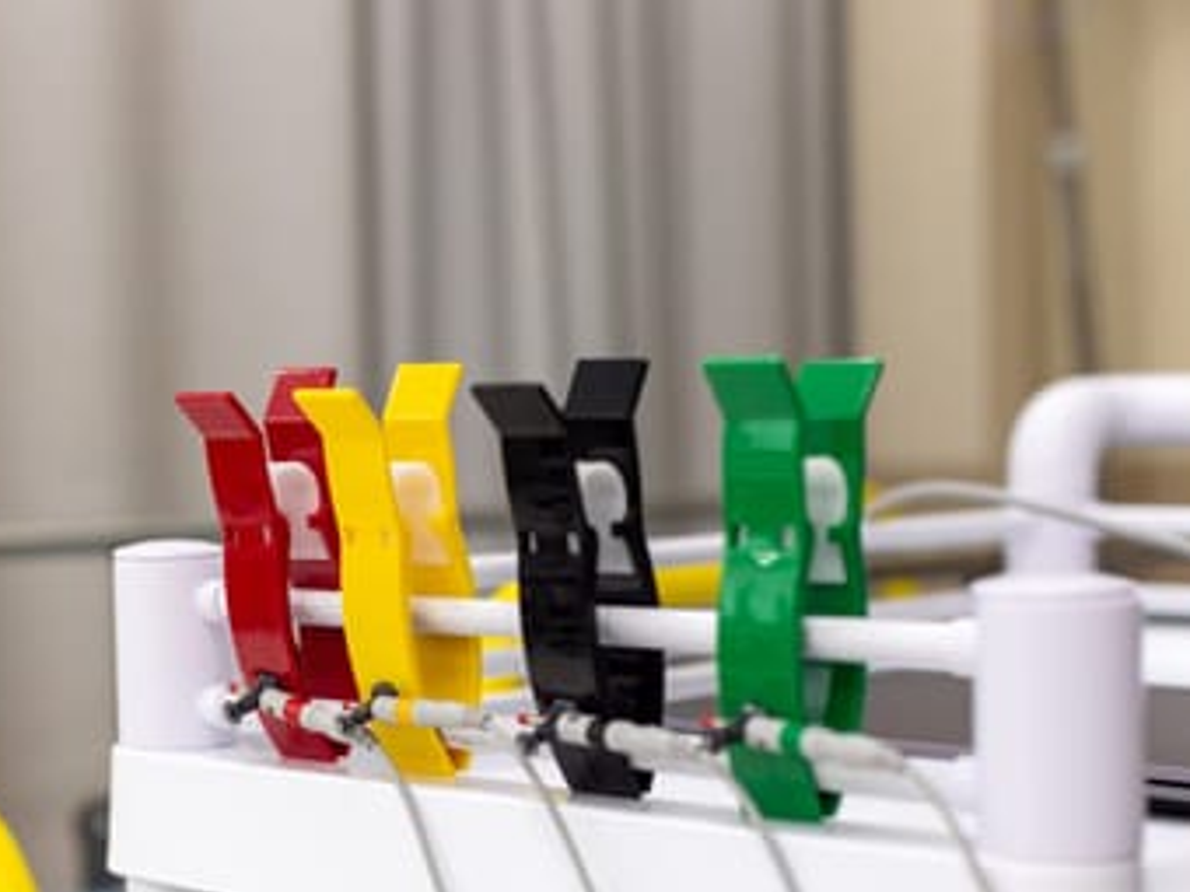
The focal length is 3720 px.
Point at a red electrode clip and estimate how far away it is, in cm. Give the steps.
Position in the image: (274, 547)
Edges: (278, 376), (309, 760)
Size in pixels = √((309 - 278)² + (760 - 376)²) = 385 px
Real size ≈ 12.9 cm
Distance = focal length × real size / size in pixels = 3720 × 12.9 / 385 = 124.6 cm
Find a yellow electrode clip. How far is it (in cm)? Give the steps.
Position in the image: (400, 547)
Edges: (397, 369), (425, 774)
Size in pixels = √((425 - 397)² + (774 - 369)²) = 406 px
Real size ≈ 13.1 cm
Distance = focal length × real size / size in pixels = 3720 × 13.1 / 406 = 120.0 cm
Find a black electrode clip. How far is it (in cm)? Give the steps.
Position in the image: (582, 554)
Edges: (575, 365), (607, 792)
Size in pixels = √((607 - 575)² + (792 - 365)²) = 428 px
Real size ≈ 13.1 cm
Distance = focal length × real size / size in pixels = 3720 × 13.1 / 428 = 113.9 cm
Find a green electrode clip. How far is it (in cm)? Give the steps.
Position in the image: (789, 554)
Edges: (785, 816), (806, 362)
Size in pixels = √((806 - 785)² + (816 - 362)²) = 454 px
Real size ≈ 13.4 cm
Distance = focal length × real size / size in pixels = 3720 × 13.4 / 454 = 109.8 cm
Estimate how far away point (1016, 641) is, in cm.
103.3
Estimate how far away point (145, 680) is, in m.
1.29
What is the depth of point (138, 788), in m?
1.29
